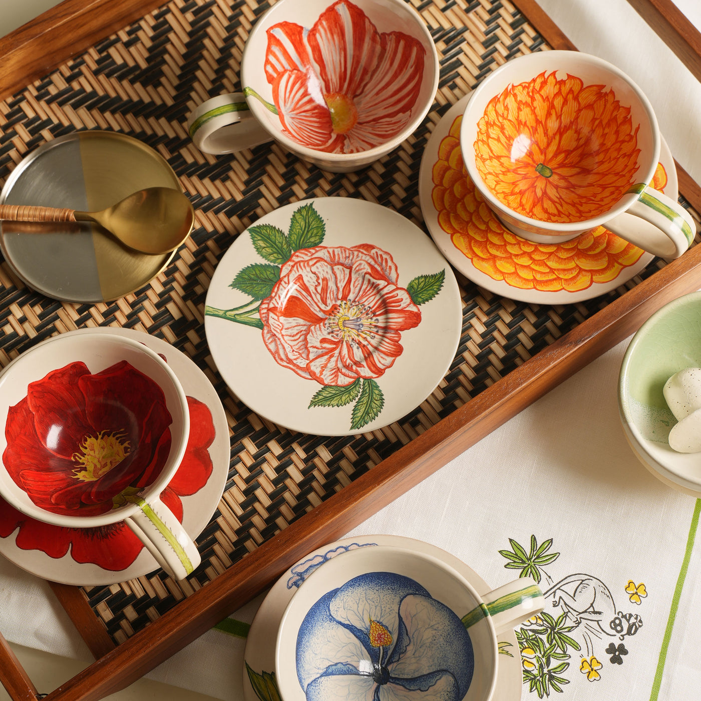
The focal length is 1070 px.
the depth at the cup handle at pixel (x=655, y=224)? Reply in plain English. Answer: Seen from the camera, the cup handle at pixel (x=655, y=224) lies at a depth of 58.4 centimetres.
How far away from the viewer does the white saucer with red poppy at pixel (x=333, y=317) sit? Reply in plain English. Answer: The estimated depth of the white saucer with red poppy at pixel (x=333, y=317) from the camera is 62.5 centimetres.
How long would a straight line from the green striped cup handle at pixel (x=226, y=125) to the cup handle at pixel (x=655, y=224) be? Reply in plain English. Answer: The direct distance between the green striped cup handle at pixel (x=226, y=125) and the cup handle at pixel (x=655, y=224) works out to 24.8 centimetres.
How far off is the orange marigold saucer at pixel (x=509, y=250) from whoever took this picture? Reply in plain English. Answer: The orange marigold saucer at pixel (x=509, y=250) lies at roughly 62.3 centimetres from the camera.
